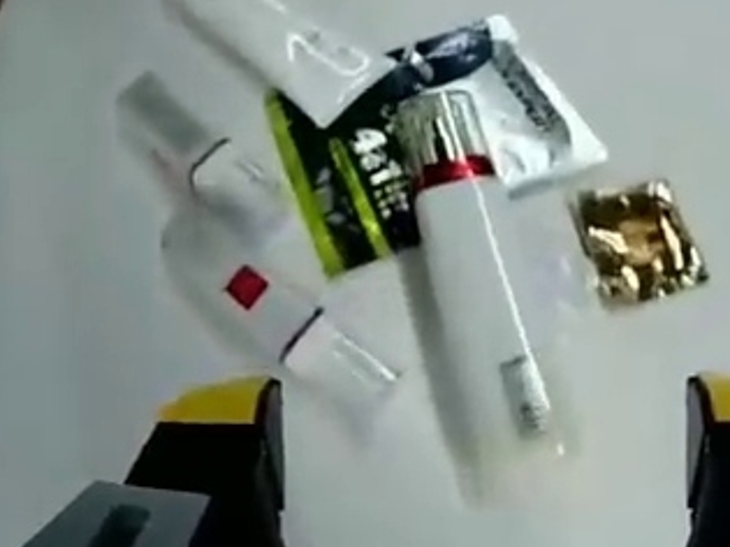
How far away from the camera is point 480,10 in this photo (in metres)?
0.283

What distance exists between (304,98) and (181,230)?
3.94 inches

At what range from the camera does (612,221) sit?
0.226 meters

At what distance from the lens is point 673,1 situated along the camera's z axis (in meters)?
0.279

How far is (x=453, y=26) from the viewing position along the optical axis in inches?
11.00

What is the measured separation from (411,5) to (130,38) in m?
0.207

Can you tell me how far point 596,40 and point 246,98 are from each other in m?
0.229

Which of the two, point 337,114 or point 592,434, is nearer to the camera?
point 592,434

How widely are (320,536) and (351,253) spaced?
0.133 m

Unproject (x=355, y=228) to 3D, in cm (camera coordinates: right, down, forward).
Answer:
(-0.5, -2.2, 23.8)

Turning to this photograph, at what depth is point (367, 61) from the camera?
0.864 feet

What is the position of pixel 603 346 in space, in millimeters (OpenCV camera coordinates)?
(108, 38, 209)

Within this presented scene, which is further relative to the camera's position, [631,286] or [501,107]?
[501,107]

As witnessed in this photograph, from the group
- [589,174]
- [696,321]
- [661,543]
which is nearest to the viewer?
[661,543]

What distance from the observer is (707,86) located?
0.251 meters

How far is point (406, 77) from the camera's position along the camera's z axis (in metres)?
0.262

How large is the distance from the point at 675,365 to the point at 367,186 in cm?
17.7

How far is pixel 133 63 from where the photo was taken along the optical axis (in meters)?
0.292

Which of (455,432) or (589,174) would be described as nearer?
(455,432)

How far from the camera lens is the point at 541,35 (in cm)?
27.3

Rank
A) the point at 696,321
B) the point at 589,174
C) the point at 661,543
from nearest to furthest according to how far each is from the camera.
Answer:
the point at 661,543
the point at 696,321
the point at 589,174

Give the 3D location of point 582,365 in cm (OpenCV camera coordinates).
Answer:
(9.6, 4.5, 20.7)

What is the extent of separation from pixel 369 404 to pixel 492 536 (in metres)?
0.079
